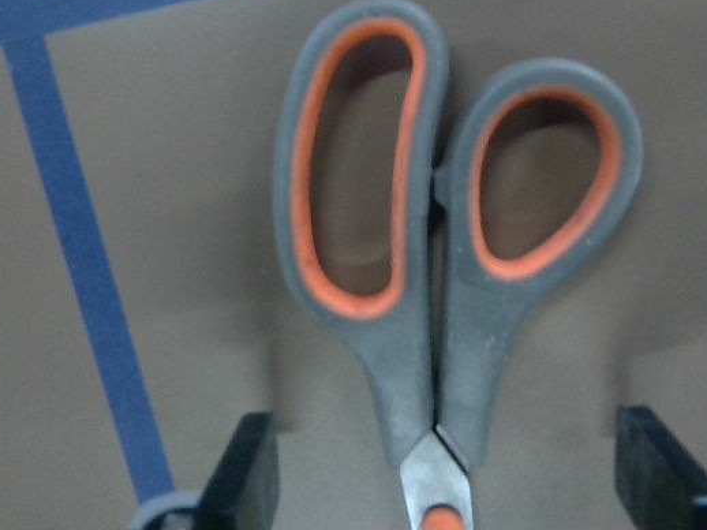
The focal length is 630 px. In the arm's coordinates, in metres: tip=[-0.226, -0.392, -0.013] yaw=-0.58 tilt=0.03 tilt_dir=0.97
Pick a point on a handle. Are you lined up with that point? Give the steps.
Handle: at (385, 324)
Spot straight below the gripper: (442, 432)
Gap right in the picture ≈ -0.013 m
Gap up in the picture ≈ 0.033 m
Picture right, in the arm's axes = (cos(yaw), sin(yaw)) = (cos(-0.58), sin(-0.58)) = (0.836, -0.548)
Picture up, in the arm's axes = (-sin(yaw), cos(yaw)) = (0.548, 0.836)
Move = gap right × picture right + gap up × picture up = -0.013 × (0.836, -0.548) + 0.033 × (0.548, 0.836) = (0.007, 0.035) m
Goal = tip + move = (-0.226, -0.392) + (0.007, 0.035) = (-0.219, -0.357) m
Length of the move = √(0.007² + 0.035²) = 0.036 m
Lined up (within 0.02 m)? 0.036 ≥ 0.02, so no
